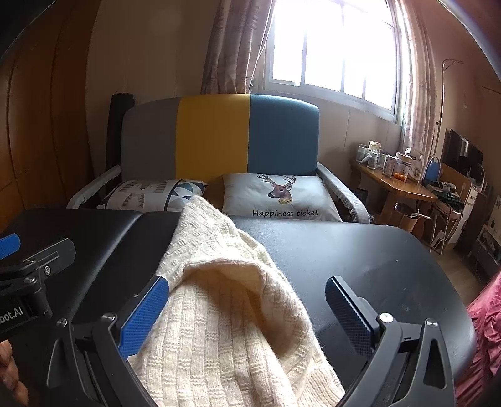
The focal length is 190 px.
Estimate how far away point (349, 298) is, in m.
0.081
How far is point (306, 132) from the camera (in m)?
0.912
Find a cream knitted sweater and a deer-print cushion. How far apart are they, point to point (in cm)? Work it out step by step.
Cream knitted sweater: at (232, 338), depth ≈ 19.1 cm
Deer-print cushion: at (251, 195), depth ≈ 80.2 cm
Offset across the image ≈ 23.4 cm
Depth offset = 80.2 − 19.1 = 61.1 cm
Distance = √(offset across the image² + depth offset²) = √(23.4² + 61.1²) = 65.4 cm
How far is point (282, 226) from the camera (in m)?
0.492
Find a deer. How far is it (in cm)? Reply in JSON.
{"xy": [281, 191], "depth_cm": 81.8}
